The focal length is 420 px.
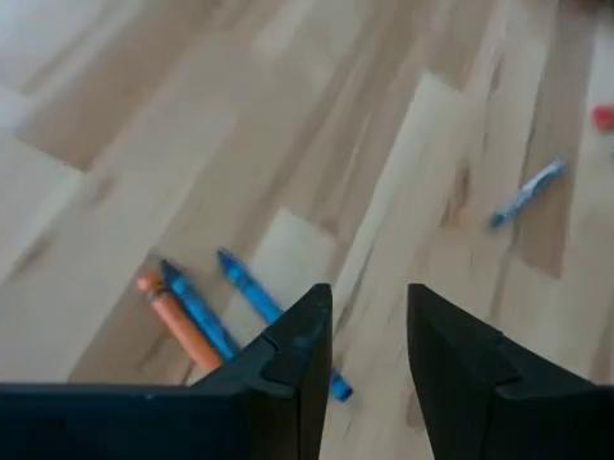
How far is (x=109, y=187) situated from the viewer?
0.204m

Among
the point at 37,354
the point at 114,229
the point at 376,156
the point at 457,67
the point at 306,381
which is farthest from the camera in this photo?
the point at 457,67

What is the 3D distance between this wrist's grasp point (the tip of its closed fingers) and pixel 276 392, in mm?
58

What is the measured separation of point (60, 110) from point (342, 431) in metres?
0.206

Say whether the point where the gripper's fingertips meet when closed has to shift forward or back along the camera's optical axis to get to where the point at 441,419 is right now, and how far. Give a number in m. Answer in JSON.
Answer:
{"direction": "back", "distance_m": 0.031}

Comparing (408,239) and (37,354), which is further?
(408,239)

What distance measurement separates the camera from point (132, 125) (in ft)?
0.714

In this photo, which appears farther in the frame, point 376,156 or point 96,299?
point 376,156

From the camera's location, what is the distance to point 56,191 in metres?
0.198

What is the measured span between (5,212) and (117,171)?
4.8 cm

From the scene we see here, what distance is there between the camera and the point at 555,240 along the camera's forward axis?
25.9 cm

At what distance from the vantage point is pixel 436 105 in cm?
27.4

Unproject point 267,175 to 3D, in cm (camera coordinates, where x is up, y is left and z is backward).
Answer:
(2.9, 2.1, -22.6)

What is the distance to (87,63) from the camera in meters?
0.223

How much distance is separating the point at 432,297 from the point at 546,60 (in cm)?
31.9

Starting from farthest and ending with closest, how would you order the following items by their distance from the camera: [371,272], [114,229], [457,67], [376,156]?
[457,67], [376,156], [371,272], [114,229]

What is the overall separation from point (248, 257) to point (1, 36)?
166mm

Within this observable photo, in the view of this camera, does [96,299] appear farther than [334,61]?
No

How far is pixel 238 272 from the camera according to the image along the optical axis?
0.655 feet

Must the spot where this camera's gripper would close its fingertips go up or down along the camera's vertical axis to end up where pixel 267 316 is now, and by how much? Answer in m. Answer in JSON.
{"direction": "down", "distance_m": 0.021}

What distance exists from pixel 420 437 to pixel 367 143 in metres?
0.163

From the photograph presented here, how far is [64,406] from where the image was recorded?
0.115 feet

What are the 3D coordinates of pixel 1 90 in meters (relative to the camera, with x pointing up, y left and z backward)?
(0.067, 0.146, -0.208)

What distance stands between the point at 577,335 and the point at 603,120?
0.181 metres

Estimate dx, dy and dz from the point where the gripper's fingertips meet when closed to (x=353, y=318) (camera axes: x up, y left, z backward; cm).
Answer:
(-2.5, -0.6, -10.2)

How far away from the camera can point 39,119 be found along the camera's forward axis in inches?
8.16

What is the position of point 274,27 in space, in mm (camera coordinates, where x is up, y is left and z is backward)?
(127, 20, -262)
